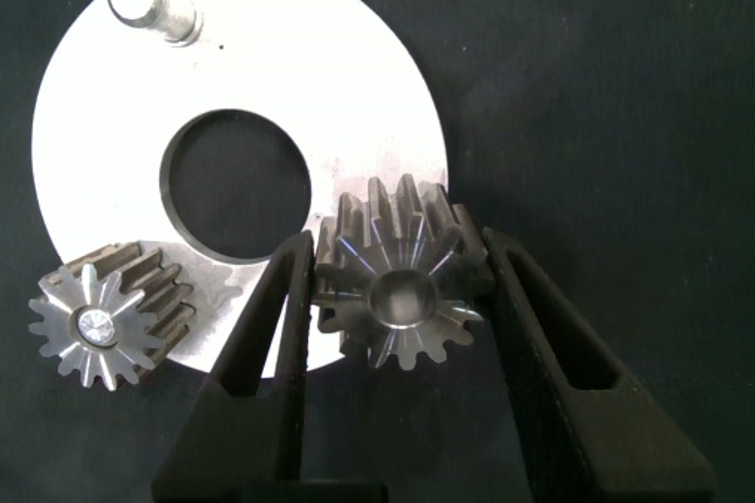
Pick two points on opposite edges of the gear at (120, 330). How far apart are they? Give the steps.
Physical size ≈ 3.9 cm
Edge pixels: (86, 257), (142, 375)
Size in the image = √((142 - 86)² + (375 - 257)²) = 131 px
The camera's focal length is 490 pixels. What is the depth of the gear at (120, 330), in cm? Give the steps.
Distance from the camera = focal length · physical size / size in the image = 490 · 3.9 / 131 = 14.6 cm
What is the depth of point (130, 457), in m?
0.199
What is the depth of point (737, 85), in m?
0.145
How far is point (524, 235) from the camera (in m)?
0.162
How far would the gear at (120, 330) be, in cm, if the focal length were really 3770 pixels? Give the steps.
Distance from the camera = focal length · physical size / size in the image = 3770 · 3.9 / 131 = 112.2 cm
